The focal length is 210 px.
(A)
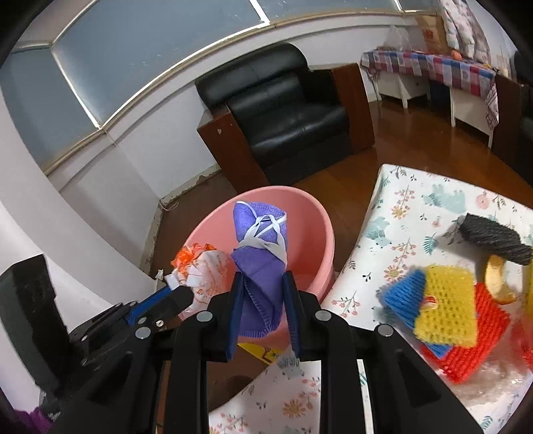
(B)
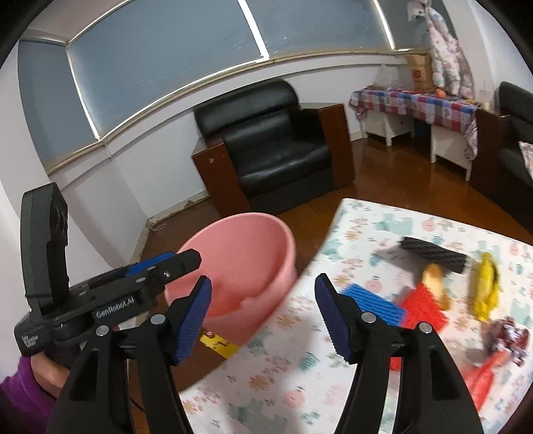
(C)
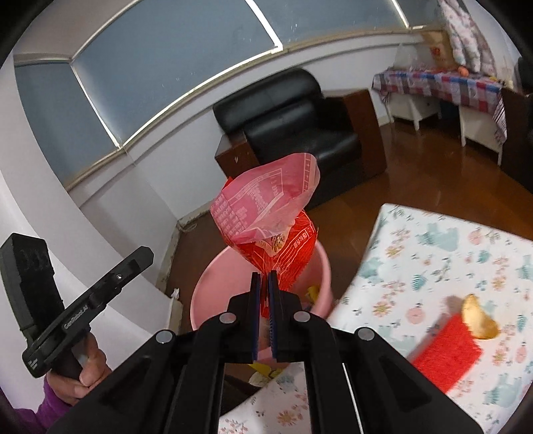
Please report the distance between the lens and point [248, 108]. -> About 1.274 metres
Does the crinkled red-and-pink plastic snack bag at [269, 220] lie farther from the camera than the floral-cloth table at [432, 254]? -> No
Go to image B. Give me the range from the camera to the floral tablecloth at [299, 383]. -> About 0.169 metres
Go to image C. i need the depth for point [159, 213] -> About 1.651 metres
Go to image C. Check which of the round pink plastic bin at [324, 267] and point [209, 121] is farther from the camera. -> Point [209, 121]
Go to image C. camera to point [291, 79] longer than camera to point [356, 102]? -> Yes
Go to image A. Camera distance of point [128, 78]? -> About 0.996 metres
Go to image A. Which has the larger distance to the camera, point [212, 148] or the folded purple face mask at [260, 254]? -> Point [212, 148]
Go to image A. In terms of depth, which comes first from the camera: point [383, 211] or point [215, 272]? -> Point [215, 272]
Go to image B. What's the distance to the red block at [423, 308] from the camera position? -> About 0.160 metres
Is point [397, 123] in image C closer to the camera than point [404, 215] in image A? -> No
